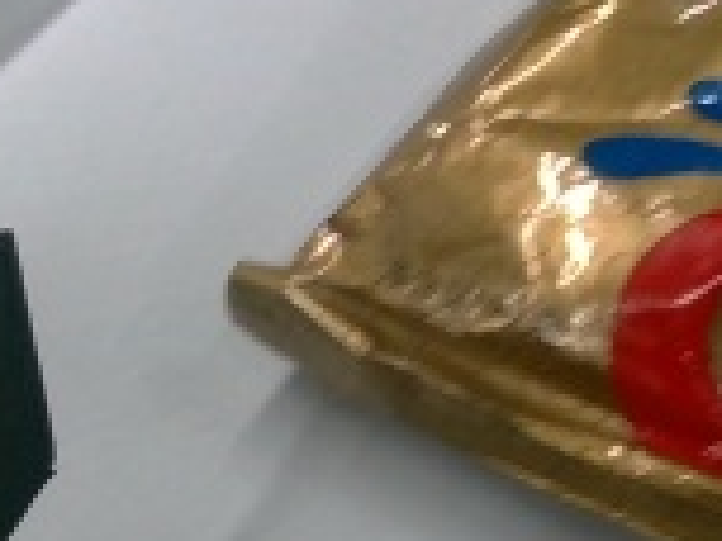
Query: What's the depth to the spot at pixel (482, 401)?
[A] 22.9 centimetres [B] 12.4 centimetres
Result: B
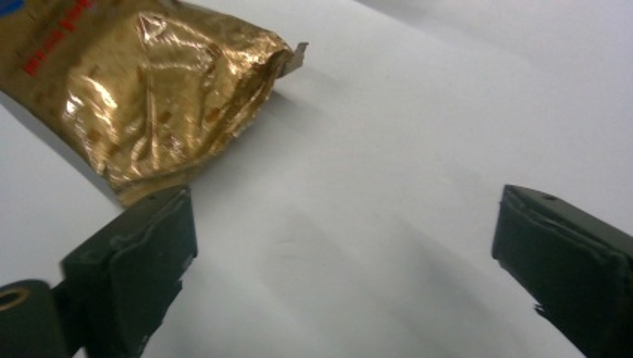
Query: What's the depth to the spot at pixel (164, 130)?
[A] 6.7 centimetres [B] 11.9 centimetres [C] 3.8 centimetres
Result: B
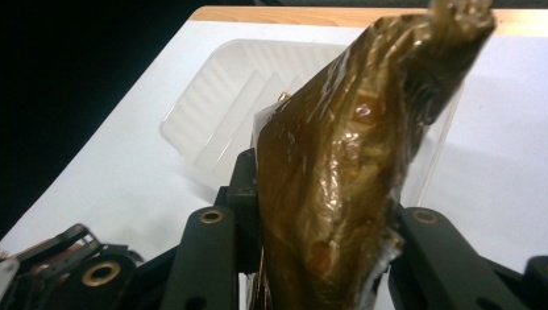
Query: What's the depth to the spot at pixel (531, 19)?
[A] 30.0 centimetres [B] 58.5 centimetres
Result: A
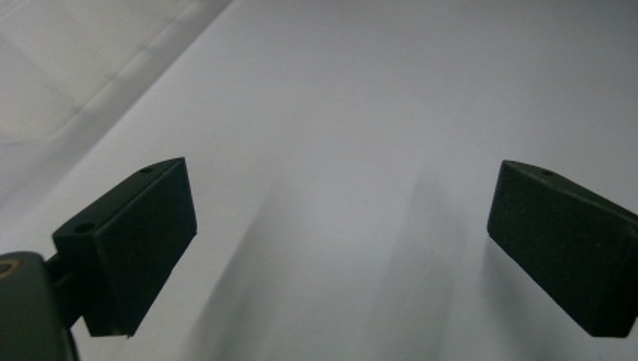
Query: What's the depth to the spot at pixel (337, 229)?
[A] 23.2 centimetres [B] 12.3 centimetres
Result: B
